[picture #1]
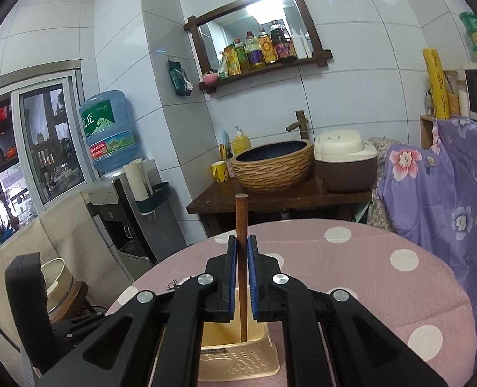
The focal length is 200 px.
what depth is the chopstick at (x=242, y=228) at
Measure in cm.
Approximately 11.5cm.

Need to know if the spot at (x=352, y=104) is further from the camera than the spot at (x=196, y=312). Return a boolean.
True

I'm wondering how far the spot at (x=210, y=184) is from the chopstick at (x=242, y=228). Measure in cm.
Approximately 100.4cm.

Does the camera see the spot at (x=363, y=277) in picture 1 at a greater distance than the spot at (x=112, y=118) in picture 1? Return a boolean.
False

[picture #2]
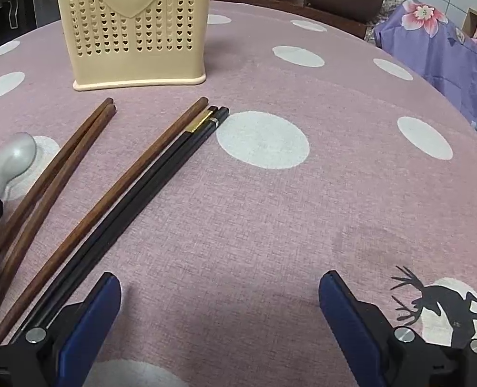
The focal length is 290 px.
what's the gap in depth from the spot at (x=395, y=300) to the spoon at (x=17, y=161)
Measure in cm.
Approximately 2.5cm.

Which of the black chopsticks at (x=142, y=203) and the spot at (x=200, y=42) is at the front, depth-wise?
The black chopsticks at (x=142, y=203).

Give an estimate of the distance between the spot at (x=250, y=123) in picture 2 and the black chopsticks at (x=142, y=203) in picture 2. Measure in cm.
Approximately 11.1cm.

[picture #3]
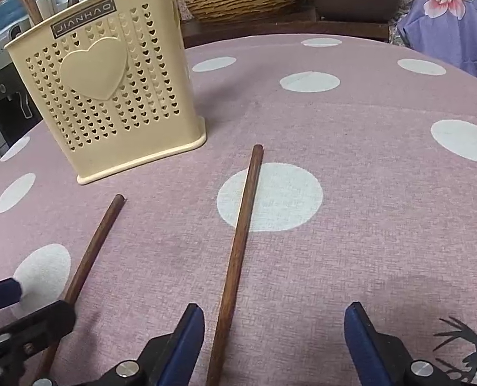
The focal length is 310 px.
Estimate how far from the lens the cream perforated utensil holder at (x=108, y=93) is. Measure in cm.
Approximately 22.2cm.

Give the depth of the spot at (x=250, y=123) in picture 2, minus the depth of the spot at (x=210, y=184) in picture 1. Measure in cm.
-87.7cm.

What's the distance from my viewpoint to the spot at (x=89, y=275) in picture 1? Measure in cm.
Approximately 77.0cm.

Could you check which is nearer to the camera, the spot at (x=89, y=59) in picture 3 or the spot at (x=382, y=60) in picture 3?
The spot at (x=89, y=59) in picture 3.

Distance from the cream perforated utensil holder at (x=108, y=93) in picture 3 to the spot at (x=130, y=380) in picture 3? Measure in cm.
Approximately 21.6cm.

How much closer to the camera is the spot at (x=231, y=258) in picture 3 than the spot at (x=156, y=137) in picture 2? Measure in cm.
3.4cm.

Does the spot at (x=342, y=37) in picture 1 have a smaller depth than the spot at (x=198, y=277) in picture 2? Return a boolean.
False

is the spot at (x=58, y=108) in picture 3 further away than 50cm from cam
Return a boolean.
False

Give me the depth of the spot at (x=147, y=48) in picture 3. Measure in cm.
Approximately 20.6cm.

